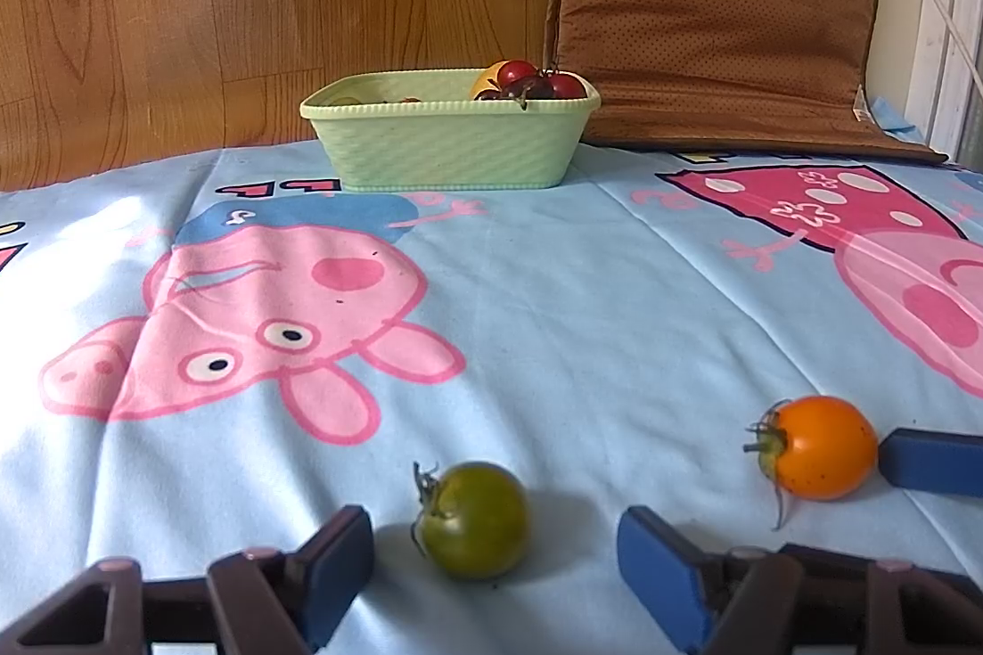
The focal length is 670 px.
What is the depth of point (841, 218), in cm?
35.1
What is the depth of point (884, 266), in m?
0.30
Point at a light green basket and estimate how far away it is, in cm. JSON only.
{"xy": [441, 143], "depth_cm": 34.6}
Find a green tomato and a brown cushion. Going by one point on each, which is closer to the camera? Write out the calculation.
Green tomato: at (471, 525), depth ≈ 14.4 cm
Brown cushion: at (713, 18), depth ≈ 54.0 cm
Comparison: 14.4 < 54.0
Closer to the camera: green tomato
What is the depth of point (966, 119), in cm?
59.8
